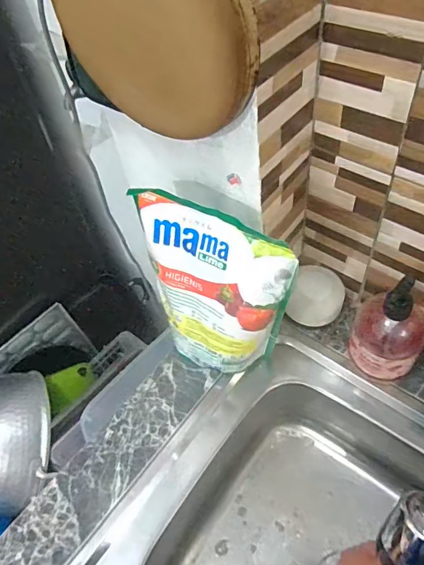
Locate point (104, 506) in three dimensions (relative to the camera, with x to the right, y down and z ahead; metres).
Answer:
(-0.122, 0.253, 0.521)

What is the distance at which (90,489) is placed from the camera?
532mm

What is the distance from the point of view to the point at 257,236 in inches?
16.62

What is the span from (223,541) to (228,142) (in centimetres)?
52.0

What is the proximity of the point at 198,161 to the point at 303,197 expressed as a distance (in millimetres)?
147

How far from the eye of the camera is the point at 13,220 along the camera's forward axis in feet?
2.995

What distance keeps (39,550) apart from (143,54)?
0.518m

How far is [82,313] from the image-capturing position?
1064mm

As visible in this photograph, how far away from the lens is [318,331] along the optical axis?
2.058ft

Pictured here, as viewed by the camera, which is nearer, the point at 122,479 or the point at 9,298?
the point at 122,479

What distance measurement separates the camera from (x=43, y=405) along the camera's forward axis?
788 mm

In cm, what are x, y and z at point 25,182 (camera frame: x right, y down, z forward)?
(-39.0, -21.0, 90.7)

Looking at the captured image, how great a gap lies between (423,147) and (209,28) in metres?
0.231

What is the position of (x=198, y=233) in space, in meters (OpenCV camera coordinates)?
(-0.014, -0.054, 0.469)

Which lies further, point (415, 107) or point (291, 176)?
point (291, 176)

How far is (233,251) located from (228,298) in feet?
0.205

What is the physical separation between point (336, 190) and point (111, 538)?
1.531ft

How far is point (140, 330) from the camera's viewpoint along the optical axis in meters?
1.160

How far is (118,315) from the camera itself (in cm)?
112.4

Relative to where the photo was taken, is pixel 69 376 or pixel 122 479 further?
pixel 69 376

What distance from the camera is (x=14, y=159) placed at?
88.8cm

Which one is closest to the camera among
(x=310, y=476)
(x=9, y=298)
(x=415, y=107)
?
(x=415, y=107)

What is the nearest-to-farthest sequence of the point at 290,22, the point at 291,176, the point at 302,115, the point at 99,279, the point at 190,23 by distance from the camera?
the point at 190,23
the point at 290,22
the point at 302,115
the point at 291,176
the point at 99,279
